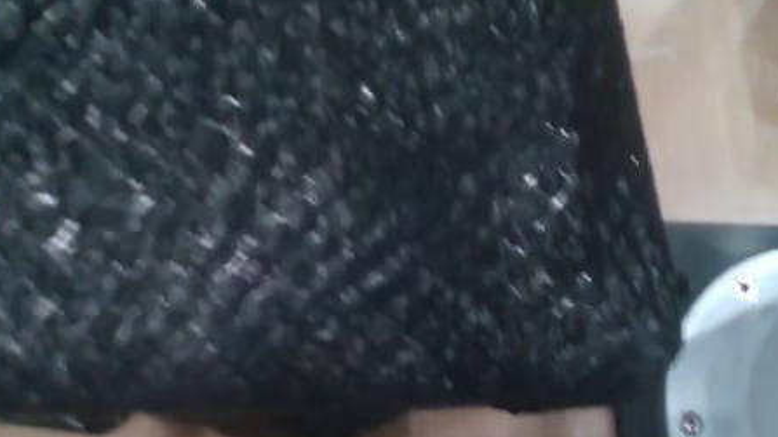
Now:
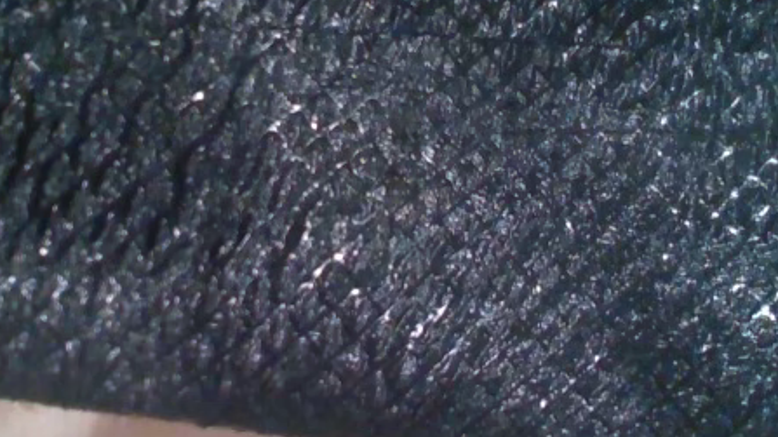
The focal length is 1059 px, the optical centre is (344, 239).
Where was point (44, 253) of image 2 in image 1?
out of view
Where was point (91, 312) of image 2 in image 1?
out of view
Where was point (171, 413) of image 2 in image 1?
out of view
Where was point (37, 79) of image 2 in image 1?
out of view
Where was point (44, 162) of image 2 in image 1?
out of view
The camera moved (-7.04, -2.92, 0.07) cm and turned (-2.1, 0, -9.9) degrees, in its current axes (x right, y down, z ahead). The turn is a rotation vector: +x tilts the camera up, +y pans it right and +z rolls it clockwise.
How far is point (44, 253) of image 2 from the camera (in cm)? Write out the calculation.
Same point in image 1: out of view, so can't triangulate
Depth by eye ≈ 23.7 cm
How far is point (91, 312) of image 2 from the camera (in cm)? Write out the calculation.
Same point in image 1: out of view, so can't triangulate
Depth by eye ≈ 23.7 cm
